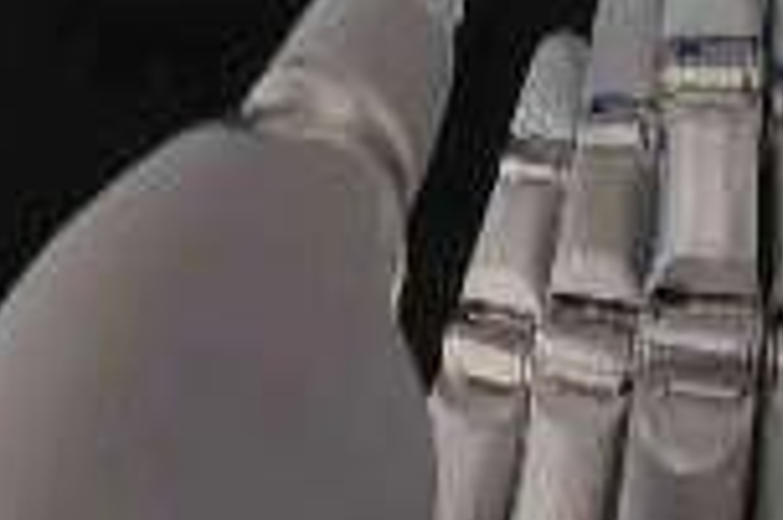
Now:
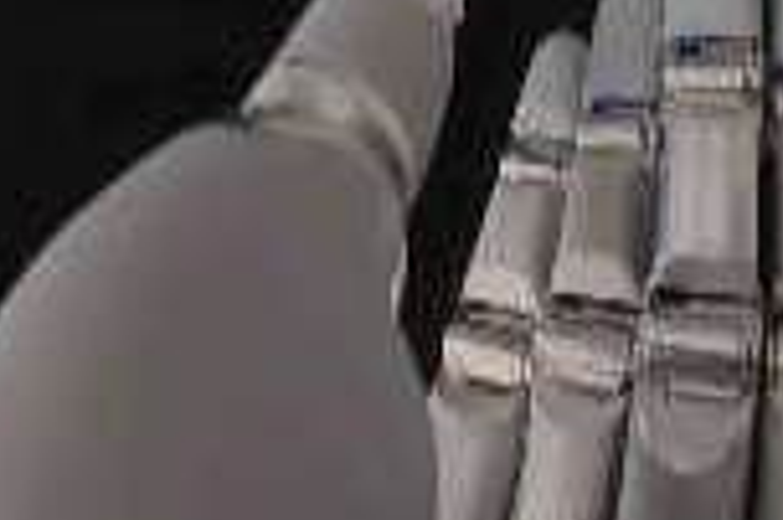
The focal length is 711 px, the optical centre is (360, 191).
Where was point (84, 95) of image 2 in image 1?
[97, 33]
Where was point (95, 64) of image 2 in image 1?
[109, 3]
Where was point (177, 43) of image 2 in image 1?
out of view
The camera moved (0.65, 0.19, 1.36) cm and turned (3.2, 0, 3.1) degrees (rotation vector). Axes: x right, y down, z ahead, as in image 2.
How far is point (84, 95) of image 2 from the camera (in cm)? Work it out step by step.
In image 1: (97, 33)
Lens distortion: too large to triangulate
Depth ≈ 86.1 cm
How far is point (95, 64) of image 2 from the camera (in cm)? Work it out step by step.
In image 1: (109, 3)
Lens distortion: too large to triangulate
Depth ≈ 87.3 cm
